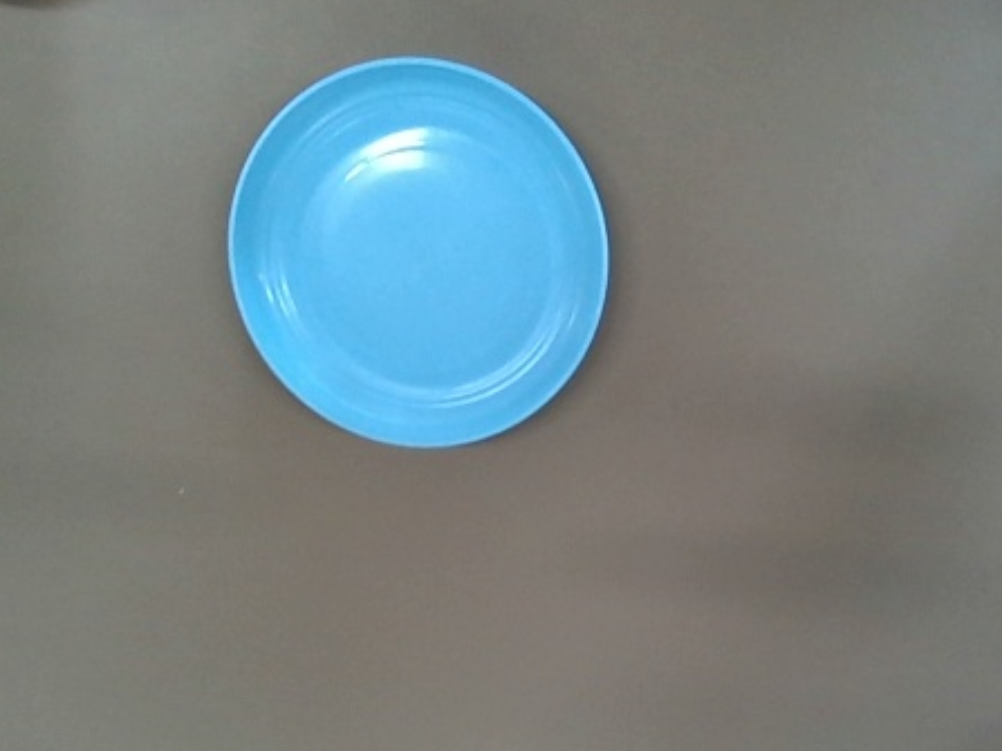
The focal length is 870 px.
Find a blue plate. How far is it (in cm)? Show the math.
Position in the image: (422, 252)
Opposite edges: (418, 59), (418, 444)
Apparent size = 444 − 59 = 385 px
Physical size ≈ 20.0 cm
Depth = focal length × physical size ÷ apparent size = 870 × 20.0 ÷ 385 = 45.2 cm
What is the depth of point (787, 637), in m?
0.55
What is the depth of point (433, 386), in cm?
49.2
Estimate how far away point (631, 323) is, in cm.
48.7
